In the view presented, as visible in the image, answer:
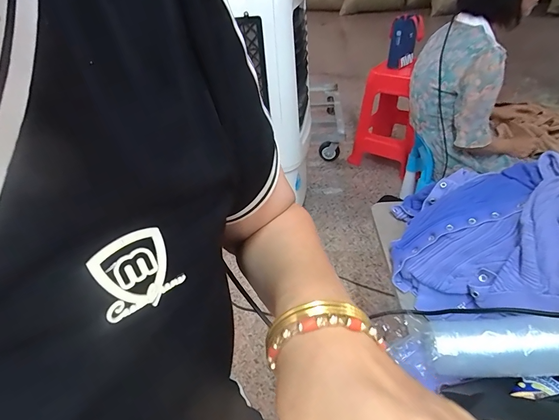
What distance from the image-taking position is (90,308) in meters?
0.14

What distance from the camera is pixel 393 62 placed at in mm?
1531

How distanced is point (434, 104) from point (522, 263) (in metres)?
0.77

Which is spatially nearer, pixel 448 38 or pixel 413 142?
pixel 448 38

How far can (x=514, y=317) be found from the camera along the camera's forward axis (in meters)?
0.42

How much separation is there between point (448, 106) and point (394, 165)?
2.313 feet

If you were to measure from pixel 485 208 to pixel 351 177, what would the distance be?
3.818 feet

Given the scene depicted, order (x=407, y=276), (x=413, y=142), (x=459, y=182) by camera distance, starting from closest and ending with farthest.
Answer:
(x=407, y=276)
(x=459, y=182)
(x=413, y=142)

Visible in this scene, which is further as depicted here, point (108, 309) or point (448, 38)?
point (448, 38)

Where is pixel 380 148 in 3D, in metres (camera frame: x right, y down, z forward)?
(0.503, -0.308, 1.674)

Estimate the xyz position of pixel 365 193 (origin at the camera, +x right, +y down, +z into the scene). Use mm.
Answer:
(400, -78, 1574)

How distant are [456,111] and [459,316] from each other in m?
0.78

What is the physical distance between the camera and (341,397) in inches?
5.07

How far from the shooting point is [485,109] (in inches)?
40.01

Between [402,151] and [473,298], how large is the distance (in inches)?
44.35

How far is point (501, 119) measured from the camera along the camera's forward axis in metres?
1.24

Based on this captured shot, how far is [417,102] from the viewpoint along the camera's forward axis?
45.78 inches

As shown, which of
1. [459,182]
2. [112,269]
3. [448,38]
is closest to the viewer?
[112,269]

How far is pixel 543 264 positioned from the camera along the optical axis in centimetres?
45.3

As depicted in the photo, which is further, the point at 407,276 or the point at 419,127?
the point at 419,127

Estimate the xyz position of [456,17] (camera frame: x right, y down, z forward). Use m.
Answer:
(0.562, -0.608, 1.065)

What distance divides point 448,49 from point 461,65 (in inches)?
2.62

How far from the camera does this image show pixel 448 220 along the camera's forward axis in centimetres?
54.1
